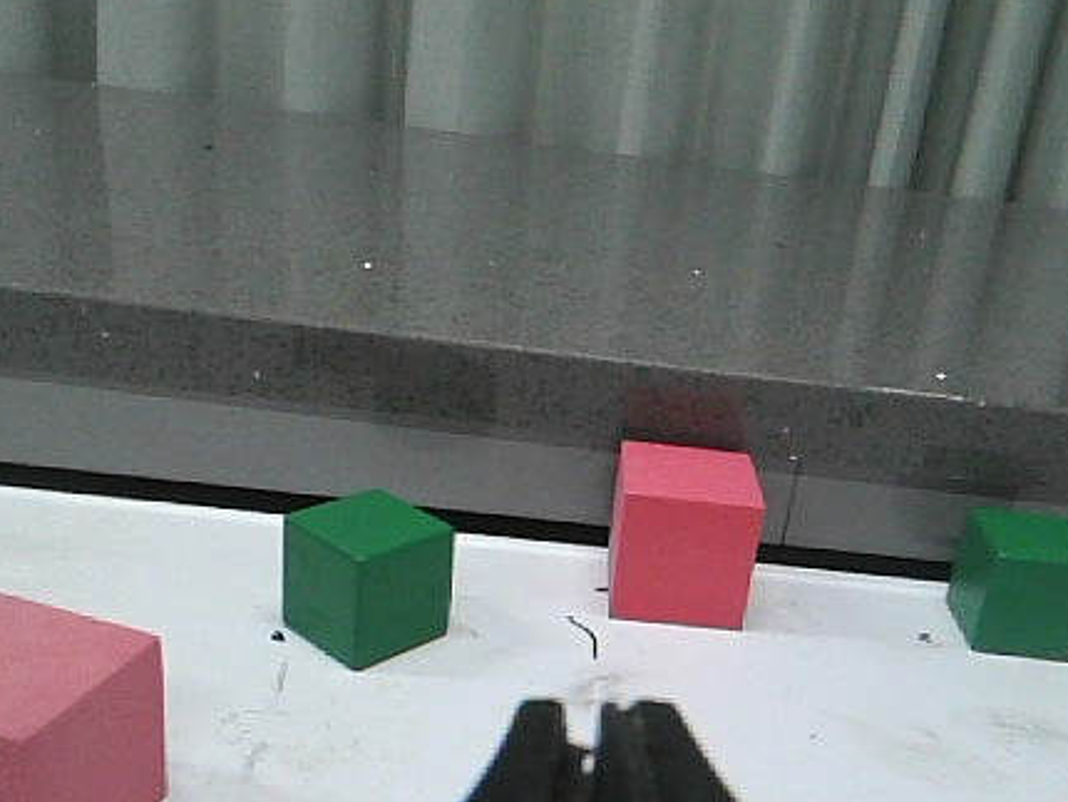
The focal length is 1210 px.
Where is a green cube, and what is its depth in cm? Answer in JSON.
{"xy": [366, 574], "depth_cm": 44.9}
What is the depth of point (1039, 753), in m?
0.47
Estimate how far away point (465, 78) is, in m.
1.09
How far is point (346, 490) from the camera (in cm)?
58.4
